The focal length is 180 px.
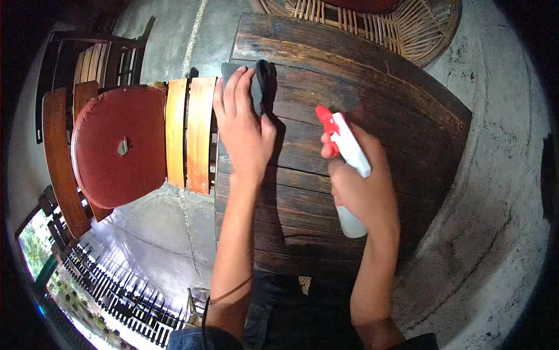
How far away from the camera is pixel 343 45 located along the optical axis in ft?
0.745

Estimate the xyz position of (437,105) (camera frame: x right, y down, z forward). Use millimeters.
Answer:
(339, -157, 253)

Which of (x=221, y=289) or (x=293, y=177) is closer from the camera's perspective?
(x=221, y=289)

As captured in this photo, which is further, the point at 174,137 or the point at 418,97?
the point at 174,137

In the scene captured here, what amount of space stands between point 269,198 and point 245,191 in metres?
0.093

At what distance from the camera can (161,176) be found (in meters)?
0.601

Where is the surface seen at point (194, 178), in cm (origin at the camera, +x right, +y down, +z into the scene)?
(-34.4, 0.5, 64.0)

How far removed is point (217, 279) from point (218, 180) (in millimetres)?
189

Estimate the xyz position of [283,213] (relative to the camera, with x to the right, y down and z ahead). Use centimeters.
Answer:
(0.1, 7.5, 36.7)

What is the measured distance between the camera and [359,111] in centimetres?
27.5

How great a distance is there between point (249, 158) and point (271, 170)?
0.078 m

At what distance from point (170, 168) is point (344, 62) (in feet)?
2.297

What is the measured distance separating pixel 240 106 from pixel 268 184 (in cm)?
16.2

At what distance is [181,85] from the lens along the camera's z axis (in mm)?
499

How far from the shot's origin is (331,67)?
0.814 ft

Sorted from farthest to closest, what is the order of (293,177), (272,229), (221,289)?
(272,229) → (293,177) → (221,289)

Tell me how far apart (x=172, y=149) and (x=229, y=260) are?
1.799ft

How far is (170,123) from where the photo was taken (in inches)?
22.16

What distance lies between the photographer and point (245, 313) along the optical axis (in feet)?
1.043

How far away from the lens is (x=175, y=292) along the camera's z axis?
6.066 ft

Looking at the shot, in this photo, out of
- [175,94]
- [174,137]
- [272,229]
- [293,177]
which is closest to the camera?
[293,177]

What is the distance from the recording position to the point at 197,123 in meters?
0.556
